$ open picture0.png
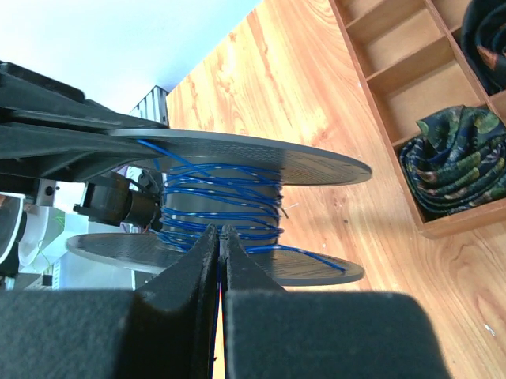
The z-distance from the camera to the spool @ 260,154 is 180 millimeters.
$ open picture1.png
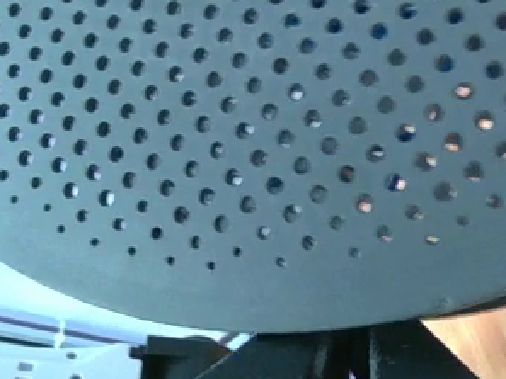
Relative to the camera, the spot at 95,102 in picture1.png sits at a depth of 113 millimeters.
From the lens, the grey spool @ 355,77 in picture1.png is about 94 millimeters away.
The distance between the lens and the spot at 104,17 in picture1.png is 113 millimeters.
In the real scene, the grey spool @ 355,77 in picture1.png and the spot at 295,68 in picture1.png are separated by 9 millimeters, point to point.
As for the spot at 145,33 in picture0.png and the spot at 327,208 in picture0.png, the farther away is the spot at 145,33 in picture0.png.
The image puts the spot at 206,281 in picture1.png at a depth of 99 millimeters.
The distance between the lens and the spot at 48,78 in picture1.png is 117 millimeters.
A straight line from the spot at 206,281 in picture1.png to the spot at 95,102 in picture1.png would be 33 millimeters long.
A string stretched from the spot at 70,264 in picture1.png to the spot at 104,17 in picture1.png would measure 36 millimeters.
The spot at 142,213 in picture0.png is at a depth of 605 millimeters.
